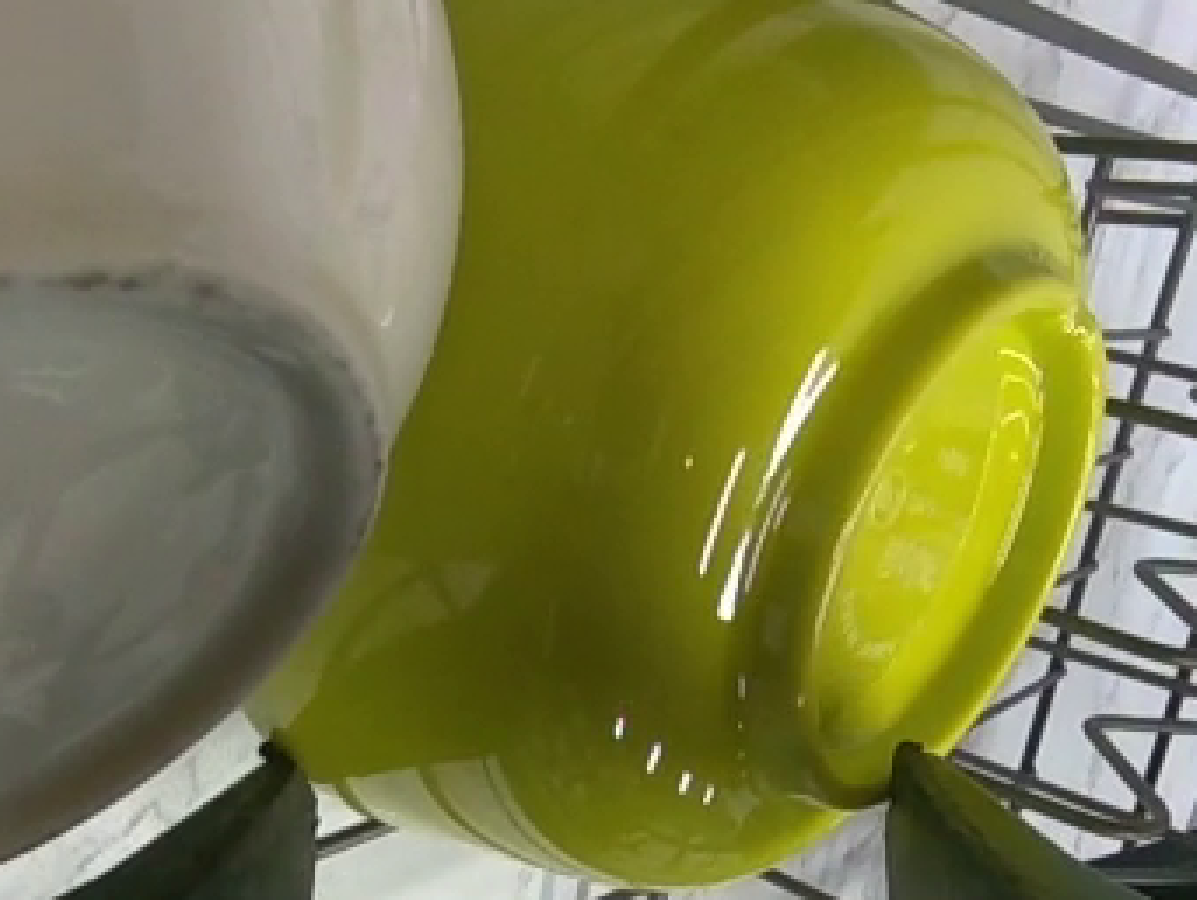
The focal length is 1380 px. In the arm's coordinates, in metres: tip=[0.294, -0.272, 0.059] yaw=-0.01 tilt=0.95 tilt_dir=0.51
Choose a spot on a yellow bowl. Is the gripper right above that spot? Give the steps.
Yellow bowl: at (733, 372)
Going straight down, the gripper lands at: (292, 654)
Offset right in the image: about -0.015 m (measured parallel to the ground, though from here the point appears right of the landing spot)
Offset up in the image: about 0.055 m
Image right, in the arm's axes = (cos(yaw), sin(yaw)) = (cos(-0.01), sin(-0.01)) = (1.000, -0.010)
Image up, in the arm's axes = (-sin(yaw), cos(yaw)) = (0.010, 1.000)
Move = offset right * image right + offset up * image up = -0.015 * (1.000, -0.010) + 0.055 * (0.010, 1.000) = (-0.014, 0.055) m
Target = tip + move = (0.294, -0.272) + (-0.014, 0.055) = (0.280, -0.217) m
Distance to move = sqrt((-0.014)^2 + 0.055^2) = 0.057 m
Lined up (within 0.02 m)? 0.057 >= 0.02, so no
